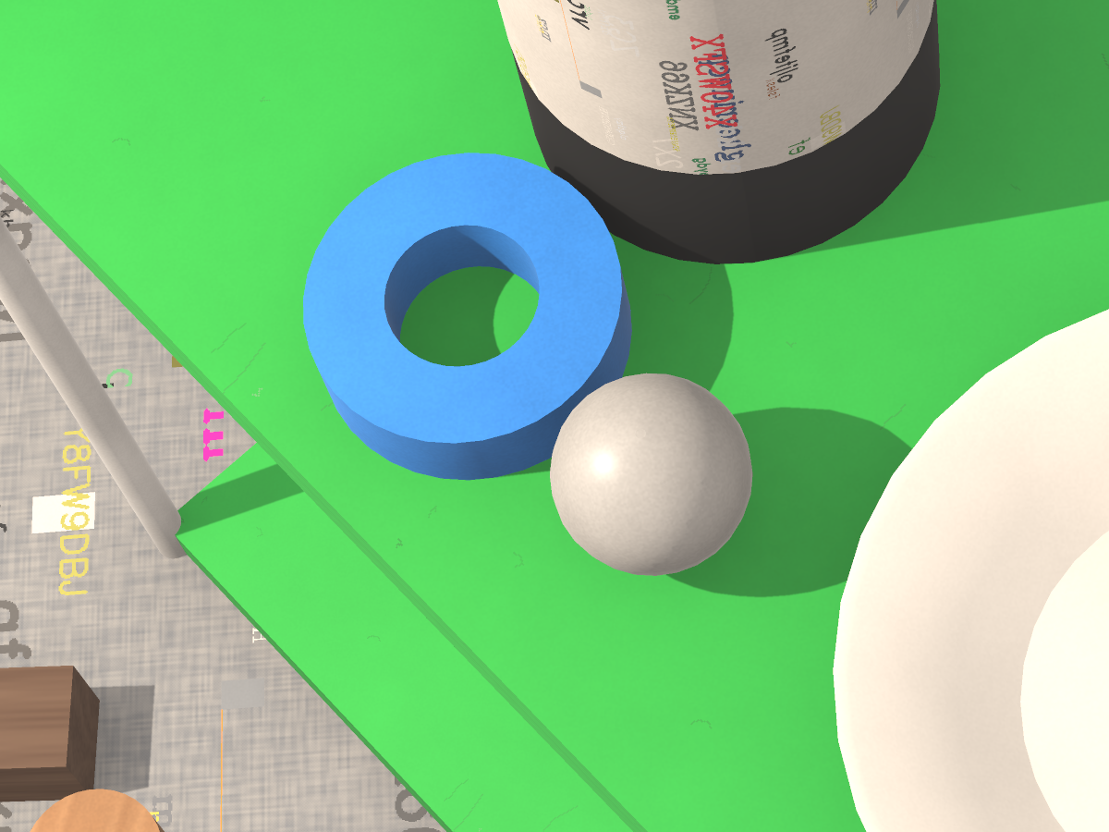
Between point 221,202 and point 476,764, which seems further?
point 476,764

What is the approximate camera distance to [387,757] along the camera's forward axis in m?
1.000

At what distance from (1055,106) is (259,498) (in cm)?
39.7

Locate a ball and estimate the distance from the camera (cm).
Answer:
[651,474], 64.4 cm

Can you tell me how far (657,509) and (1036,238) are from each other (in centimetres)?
10.9

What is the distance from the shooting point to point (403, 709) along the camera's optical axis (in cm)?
100.6

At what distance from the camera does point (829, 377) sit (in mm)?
689

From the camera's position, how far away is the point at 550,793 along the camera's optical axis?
98.9 centimetres

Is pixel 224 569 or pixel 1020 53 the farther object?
pixel 224 569

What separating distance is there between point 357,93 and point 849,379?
128mm

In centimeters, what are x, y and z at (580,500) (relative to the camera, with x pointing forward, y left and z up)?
(65.0, -0.5, -1.6)

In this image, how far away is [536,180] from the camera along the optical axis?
0.695 meters

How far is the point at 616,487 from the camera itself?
2.116 ft

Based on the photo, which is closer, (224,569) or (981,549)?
(981,549)

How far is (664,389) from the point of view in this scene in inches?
25.70

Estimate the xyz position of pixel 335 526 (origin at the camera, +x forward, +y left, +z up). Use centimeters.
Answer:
(103.3, 6.7, -3.4)

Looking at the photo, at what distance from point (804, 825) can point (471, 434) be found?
102mm

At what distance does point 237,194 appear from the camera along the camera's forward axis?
72.4 cm
